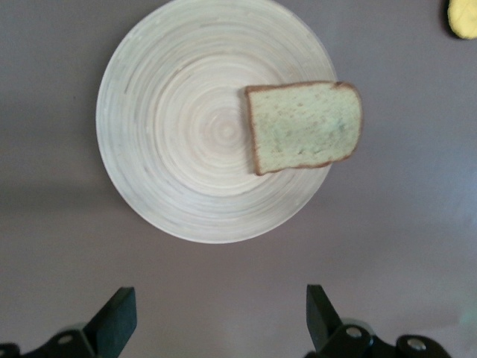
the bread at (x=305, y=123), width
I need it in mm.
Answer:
141 millimeters.
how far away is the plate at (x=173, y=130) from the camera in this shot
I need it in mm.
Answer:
358 millimeters.
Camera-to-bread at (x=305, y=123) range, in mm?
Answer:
368 millimeters.
